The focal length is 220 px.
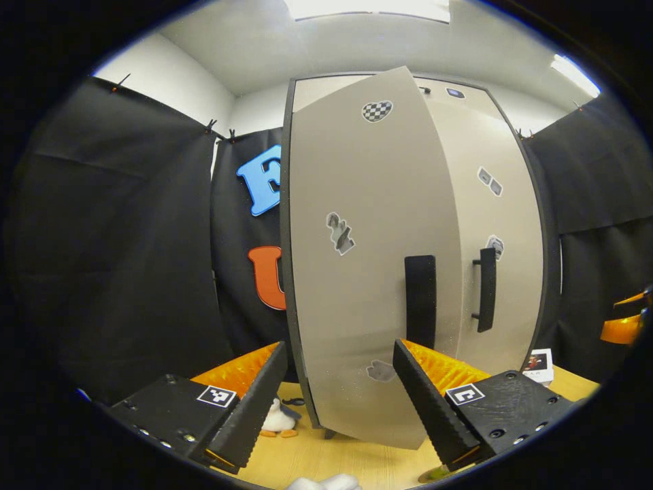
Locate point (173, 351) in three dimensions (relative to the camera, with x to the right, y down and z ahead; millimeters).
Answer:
(-583, 446, 568)

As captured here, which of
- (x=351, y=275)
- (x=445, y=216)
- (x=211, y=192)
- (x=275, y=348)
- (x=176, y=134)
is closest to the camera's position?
(x=275, y=348)

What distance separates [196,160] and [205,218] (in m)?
0.31

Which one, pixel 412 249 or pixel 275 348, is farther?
pixel 412 249

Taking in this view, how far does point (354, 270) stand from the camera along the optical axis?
27.6 cm

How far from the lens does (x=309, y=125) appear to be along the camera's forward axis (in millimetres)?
336

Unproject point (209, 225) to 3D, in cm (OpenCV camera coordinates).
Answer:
(-53.1, -10.0, 87.8)

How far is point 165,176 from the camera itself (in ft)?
2.09

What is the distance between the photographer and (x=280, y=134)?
0.93m

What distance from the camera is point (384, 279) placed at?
9.93 inches

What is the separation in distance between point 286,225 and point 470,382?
0.33 meters

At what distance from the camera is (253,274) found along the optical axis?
907mm

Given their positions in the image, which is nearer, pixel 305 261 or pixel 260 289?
pixel 305 261

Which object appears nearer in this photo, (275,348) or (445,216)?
(275,348)

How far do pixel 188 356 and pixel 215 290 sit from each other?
36.5 cm

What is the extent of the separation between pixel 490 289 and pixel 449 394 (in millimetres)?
195

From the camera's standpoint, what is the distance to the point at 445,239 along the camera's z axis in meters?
0.21

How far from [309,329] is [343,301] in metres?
0.09

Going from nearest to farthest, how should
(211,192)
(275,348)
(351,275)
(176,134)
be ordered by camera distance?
(275,348), (351,275), (176,134), (211,192)

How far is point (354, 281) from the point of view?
0.904ft

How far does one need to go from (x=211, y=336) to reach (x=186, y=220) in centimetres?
56.3

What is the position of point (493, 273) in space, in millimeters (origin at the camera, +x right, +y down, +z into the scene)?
(191, 37, 194)

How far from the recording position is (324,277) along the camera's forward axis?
303mm
